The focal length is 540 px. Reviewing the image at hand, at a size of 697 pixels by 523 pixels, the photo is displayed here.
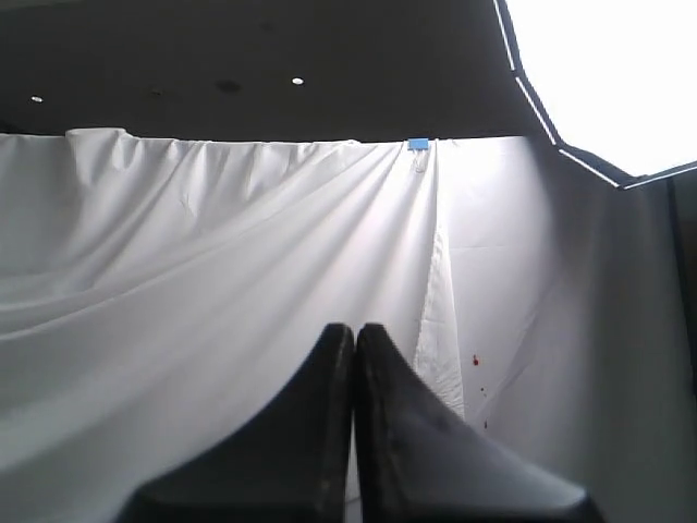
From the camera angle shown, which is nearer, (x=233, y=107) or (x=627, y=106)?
(x=627, y=106)

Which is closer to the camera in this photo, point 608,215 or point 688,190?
point 688,190

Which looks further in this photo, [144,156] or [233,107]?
[233,107]

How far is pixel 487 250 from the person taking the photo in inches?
49.27

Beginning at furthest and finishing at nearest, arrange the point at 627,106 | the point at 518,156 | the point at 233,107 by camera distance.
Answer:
the point at 233,107
the point at 518,156
the point at 627,106

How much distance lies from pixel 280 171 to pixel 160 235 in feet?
1.090

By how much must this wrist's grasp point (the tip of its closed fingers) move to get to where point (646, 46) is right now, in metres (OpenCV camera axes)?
(0.514, -0.366, 0.814)

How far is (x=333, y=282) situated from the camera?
4.121 ft

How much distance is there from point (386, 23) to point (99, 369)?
2304 mm

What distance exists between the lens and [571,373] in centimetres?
116.8

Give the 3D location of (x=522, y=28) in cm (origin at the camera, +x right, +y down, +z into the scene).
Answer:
(40.6, -48.8, 125.8)

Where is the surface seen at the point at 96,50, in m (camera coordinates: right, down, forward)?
(-1.517, -1.137, 3.272)

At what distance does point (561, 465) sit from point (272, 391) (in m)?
0.630

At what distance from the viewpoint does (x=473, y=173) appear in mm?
1299

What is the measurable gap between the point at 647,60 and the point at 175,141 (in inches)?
41.87

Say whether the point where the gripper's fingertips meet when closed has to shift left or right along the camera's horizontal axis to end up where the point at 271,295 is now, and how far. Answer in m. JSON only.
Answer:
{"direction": "left", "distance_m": 0.180}

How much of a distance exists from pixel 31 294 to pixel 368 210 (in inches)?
33.05

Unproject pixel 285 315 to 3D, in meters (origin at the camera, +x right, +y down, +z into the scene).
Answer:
(-0.143, 0.178, 1.246)

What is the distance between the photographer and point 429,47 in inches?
117.09

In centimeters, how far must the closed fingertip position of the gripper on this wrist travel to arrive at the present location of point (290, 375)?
113.1

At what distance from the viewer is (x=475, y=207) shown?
1278 millimetres

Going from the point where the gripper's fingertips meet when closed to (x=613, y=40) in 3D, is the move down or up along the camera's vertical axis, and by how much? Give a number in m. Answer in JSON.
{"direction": "up", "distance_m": 0.400}

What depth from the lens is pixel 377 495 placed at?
0.217 ft

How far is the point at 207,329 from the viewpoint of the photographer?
1252 millimetres

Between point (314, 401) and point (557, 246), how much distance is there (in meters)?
1.255

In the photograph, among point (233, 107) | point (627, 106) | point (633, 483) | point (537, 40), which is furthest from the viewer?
point (233, 107)

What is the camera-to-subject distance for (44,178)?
138.3 cm
